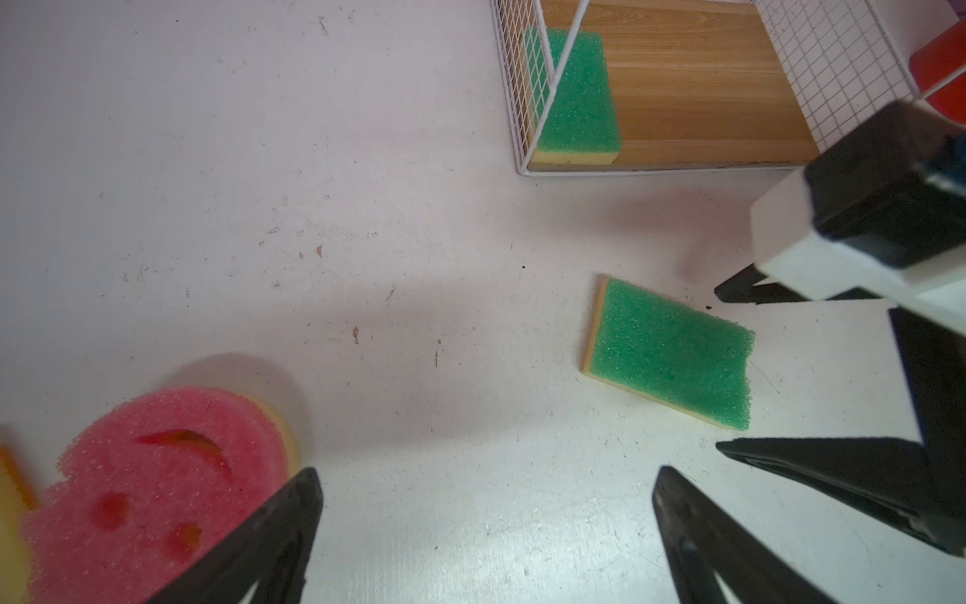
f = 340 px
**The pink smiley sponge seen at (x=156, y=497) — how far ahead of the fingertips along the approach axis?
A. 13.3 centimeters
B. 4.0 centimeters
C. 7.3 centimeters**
B

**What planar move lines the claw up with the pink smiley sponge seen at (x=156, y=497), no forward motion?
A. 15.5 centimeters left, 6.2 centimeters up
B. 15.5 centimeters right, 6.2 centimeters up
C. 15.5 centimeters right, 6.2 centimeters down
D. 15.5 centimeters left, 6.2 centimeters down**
D

